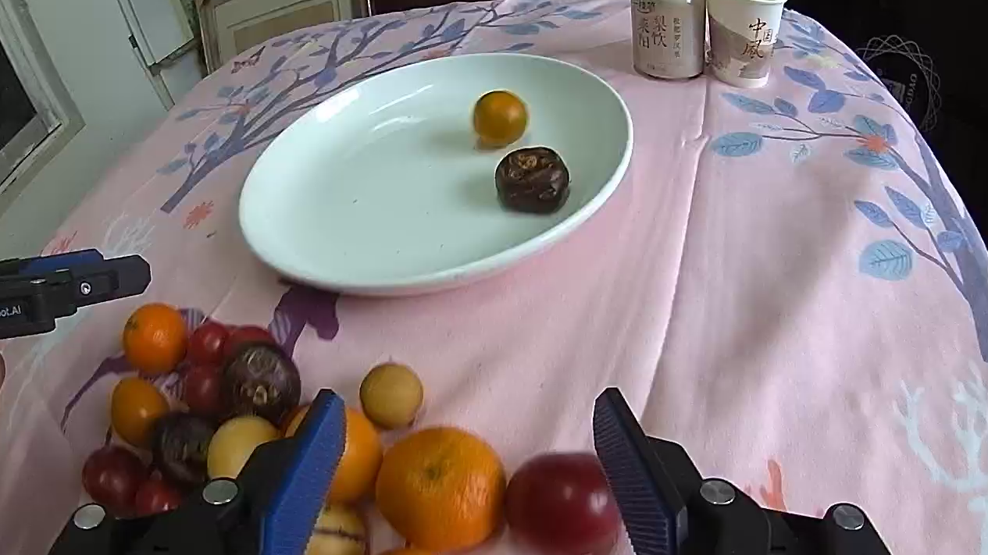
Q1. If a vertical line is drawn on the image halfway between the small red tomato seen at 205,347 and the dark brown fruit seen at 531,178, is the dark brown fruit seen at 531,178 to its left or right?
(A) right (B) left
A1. A

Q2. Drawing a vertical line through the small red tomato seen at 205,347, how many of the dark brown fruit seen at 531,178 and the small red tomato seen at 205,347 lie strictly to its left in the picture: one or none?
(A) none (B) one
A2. A

